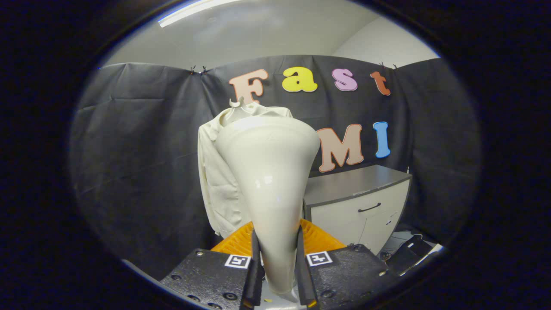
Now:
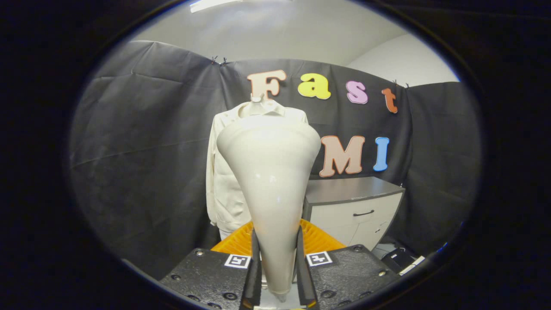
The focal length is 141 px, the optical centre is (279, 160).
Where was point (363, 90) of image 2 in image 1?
[351, 76]
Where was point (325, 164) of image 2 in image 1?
[323, 158]
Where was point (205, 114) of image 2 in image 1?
[193, 126]
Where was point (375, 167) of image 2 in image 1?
[377, 154]
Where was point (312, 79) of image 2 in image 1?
[296, 73]
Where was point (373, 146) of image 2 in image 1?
[371, 132]
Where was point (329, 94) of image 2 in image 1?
[315, 85]
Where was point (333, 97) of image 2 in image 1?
[320, 88]
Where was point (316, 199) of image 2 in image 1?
[315, 199]
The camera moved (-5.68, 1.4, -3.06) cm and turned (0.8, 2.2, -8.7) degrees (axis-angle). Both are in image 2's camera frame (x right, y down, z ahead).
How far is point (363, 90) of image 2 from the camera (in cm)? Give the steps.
In image 1: (351, 76)
Lens distortion: too large to triangulate
Depth by eye ≈ 81.8 cm
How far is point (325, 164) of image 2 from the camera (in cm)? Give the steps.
In image 1: (323, 158)
Lens distortion: small
Corrected for the turn = (323, 158) rotated by (-0.8, -2.2, 8.7) degrees = (317, 166)
Shift in x = 317 - 325 = -8 px, too small to triangulate
Depth by eye ≈ 88.6 cm
